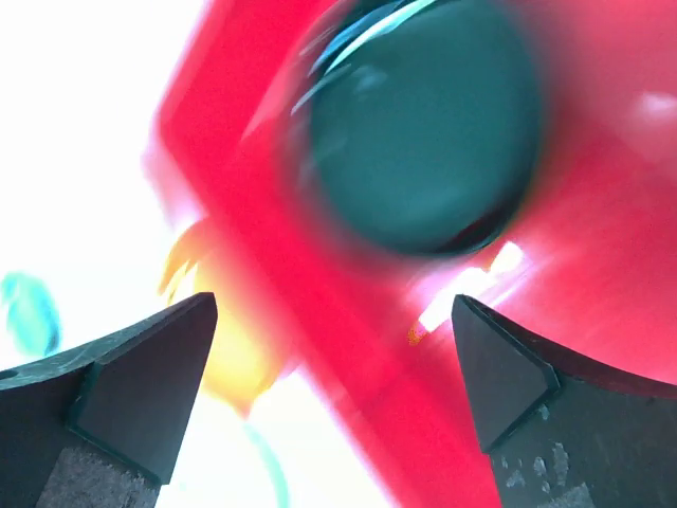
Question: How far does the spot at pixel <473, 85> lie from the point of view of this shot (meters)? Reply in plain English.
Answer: In this image, the depth of the spot at pixel <473, 85> is roughly 0.214 meters.

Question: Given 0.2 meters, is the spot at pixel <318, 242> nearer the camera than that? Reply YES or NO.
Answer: NO

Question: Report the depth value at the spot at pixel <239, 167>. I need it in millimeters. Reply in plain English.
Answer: The spot at pixel <239, 167> lies at roughly 298 millimeters from the camera.

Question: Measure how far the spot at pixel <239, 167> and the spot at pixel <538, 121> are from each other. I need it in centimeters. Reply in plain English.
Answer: Going straight from the spot at pixel <239, 167> to the spot at pixel <538, 121> covers 19.7 centimeters.

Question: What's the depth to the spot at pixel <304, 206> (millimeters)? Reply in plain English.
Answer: The estimated depth of the spot at pixel <304, 206> from the camera is 281 millimeters.

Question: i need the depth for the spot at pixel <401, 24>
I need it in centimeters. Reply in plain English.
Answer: Along the camera's viewing axis, the spot at pixel <401, 24> is 22.6 centimeters out.

